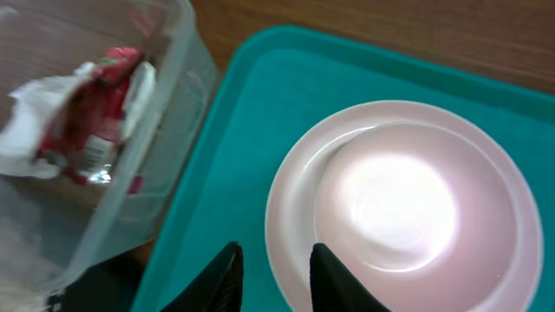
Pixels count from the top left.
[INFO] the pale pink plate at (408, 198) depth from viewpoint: 21.5 cm
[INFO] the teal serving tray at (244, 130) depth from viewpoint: 24.5 cm
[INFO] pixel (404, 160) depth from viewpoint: 21.9 cm
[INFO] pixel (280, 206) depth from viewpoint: 21.7 cm
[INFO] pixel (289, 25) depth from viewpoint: 25.6 cm
